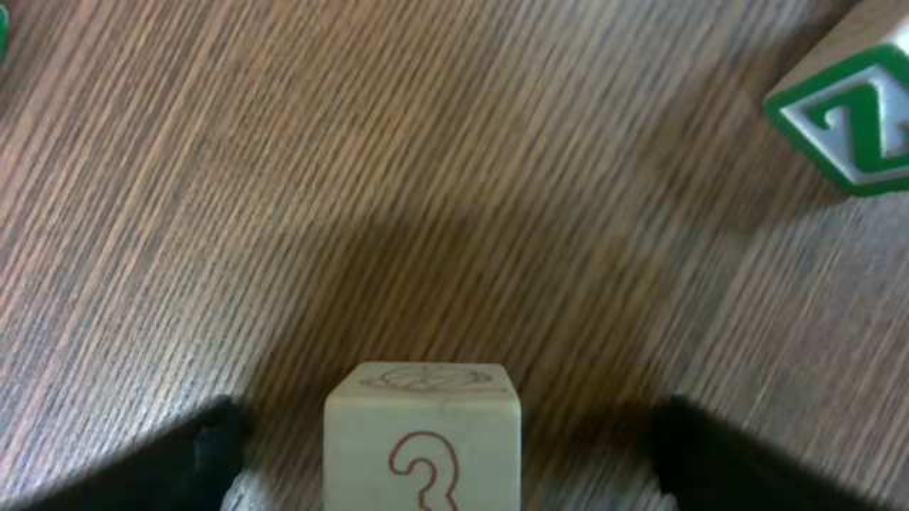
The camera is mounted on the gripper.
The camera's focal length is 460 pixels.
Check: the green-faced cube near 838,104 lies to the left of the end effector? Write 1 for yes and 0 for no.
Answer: 0
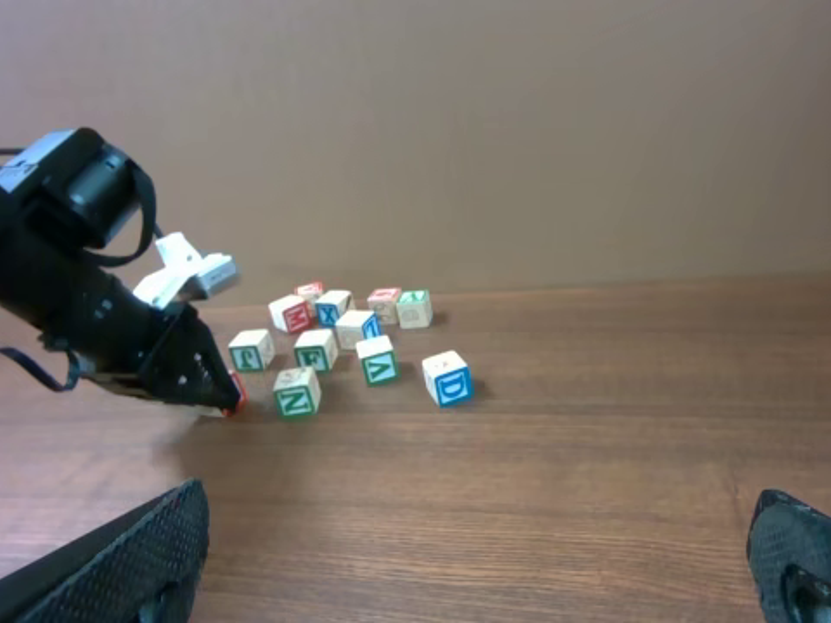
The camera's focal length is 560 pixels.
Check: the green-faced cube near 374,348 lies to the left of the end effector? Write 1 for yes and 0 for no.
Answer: 1
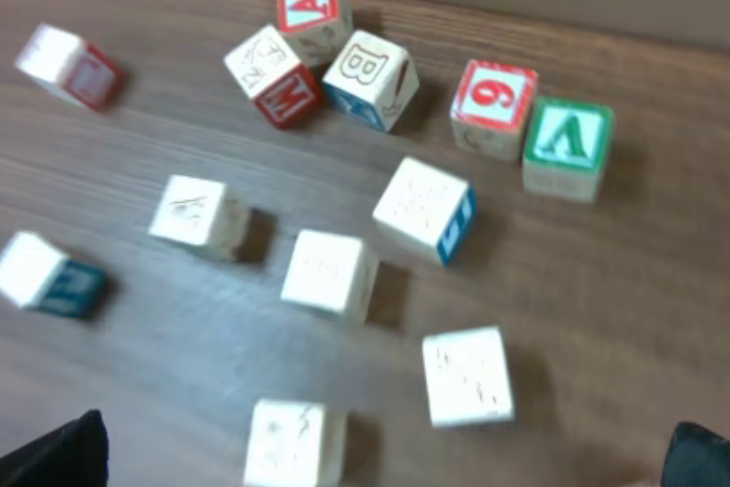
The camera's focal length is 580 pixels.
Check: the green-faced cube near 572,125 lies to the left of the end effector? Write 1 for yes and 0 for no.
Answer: 0
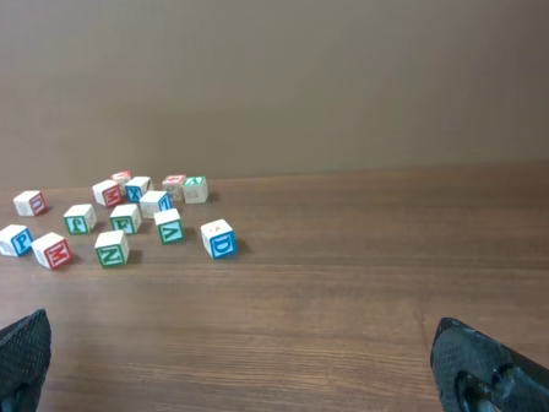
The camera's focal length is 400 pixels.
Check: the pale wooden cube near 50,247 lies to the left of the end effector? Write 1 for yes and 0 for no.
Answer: 1
